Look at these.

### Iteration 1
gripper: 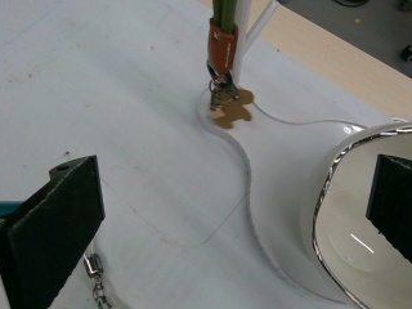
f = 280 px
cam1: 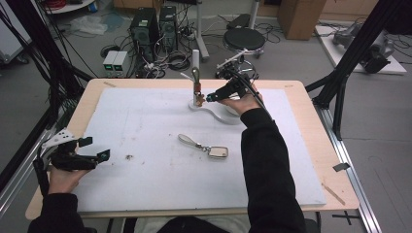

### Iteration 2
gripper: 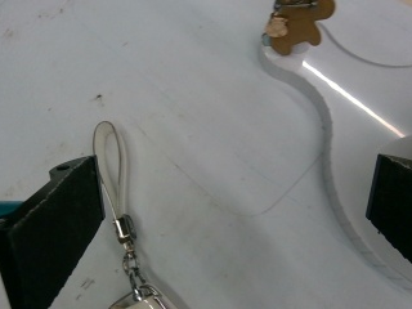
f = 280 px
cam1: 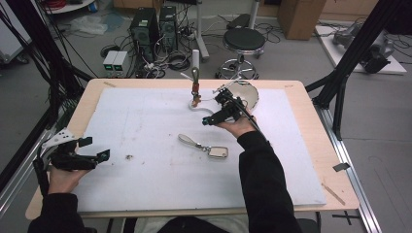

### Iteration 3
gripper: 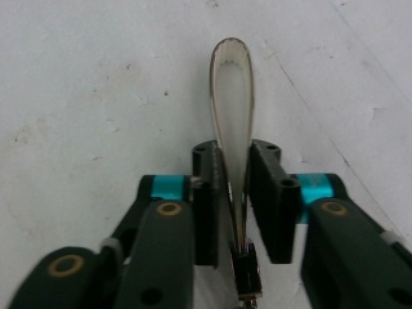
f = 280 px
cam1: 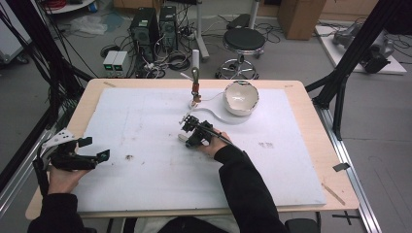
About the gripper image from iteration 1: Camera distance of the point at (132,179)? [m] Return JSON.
{"estimate_m": 0.272}
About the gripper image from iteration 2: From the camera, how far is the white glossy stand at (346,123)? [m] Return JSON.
{"estimate_m": 0.199}
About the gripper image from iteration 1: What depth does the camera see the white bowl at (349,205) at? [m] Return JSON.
{"estimate_m": 0.242}
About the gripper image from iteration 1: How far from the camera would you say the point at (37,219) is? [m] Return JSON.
{"estimate_m": 0.062}
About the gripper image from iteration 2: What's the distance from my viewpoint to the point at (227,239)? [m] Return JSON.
{"estimate_m": 0.190}
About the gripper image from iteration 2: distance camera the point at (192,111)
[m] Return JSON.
{"estimate_m": 0.220}
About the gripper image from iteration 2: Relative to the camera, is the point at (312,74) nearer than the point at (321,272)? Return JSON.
{"estimate": false}
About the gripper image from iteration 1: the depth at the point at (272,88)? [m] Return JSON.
{"estimate_m": 0.308}
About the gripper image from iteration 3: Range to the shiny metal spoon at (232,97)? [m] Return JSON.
{"estimate_m": 0.098}
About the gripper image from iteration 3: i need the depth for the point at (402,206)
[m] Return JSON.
{"estimate_m": 0.105}
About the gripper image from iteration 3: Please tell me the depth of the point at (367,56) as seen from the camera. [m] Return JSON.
{"estimate_m": 0.111}
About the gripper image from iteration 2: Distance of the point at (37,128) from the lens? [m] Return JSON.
{"estimate_m": 0.229}
